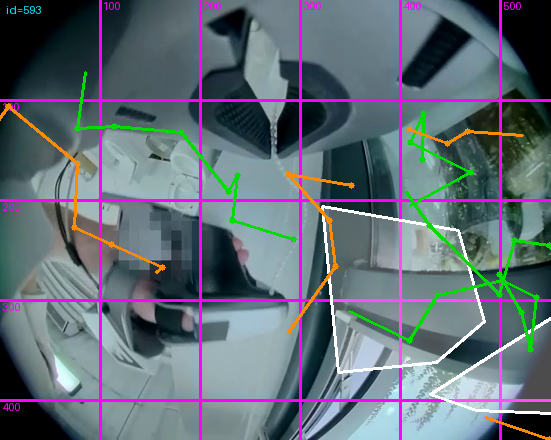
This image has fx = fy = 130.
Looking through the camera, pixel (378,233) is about 10 in away.
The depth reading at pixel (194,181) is 53 in.
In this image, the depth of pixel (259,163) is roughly 10 in.
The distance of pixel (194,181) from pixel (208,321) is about 65 in.
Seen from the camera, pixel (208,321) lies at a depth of 3 in.
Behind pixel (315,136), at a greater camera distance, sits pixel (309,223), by 8 in.
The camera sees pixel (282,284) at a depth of 9 in.
